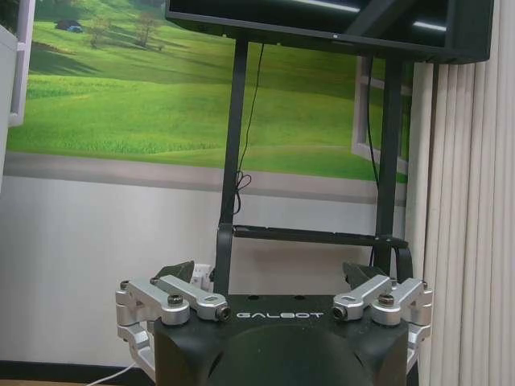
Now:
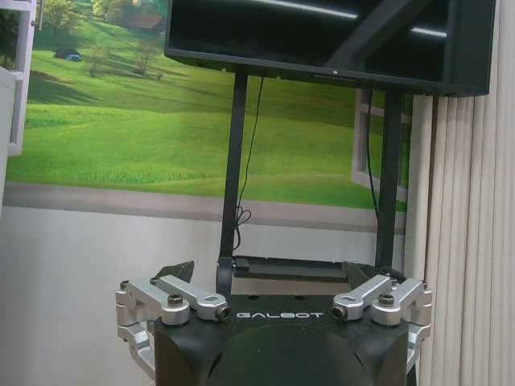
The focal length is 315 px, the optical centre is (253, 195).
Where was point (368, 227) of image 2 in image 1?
[369, 198]
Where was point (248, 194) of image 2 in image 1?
[248, 164]
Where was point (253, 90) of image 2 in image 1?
[253, 61]
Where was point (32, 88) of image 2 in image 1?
[34, 59]
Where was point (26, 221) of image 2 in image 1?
[28, 191]
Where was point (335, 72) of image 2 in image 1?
[335, 36]
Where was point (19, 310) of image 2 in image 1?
[21, 279]
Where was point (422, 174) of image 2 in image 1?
[423, 143]
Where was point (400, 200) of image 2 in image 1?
[400, 172]
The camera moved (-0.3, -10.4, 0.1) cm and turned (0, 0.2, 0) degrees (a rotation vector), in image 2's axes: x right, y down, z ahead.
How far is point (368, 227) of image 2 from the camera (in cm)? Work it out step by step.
In image 1: (369, 198)
Lens distortion: small
Corrected for the turn = (369, 198) rotated by (0, -0.2, 0) degrees = (368, 198)
Shift in y = 198 - 227 = -29 px
Pixels from centre = 198 - 195 = 3 px
Depth = (focal length * move down - pixels from centre * move ahead) / shift = (315 * (-10.4) - 3 * 0.1) / (-29) = (-3276 - 0.3) / (-29) = -3276.3 / (-29) = 113.0 cm
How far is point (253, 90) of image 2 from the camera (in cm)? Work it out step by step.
In image 1: (253, 61)
Lens distortion: small
Corrected for the turn = (253, 61) rotated by (0, -0.2, 0) degrees = (252, 61)
Shift in y = 61 - 90 = -29 px
Pixels from centre = 61 - 195 = -134 px
Depth = (focal length * move down - pixels from centre * move ahead) / shift = (315 * (-10.4) - (-134) * 0.1) / (-29) = (-3276 - (-13.4)) / (-29) = -3262.6 / (-29) = 112.5 cm
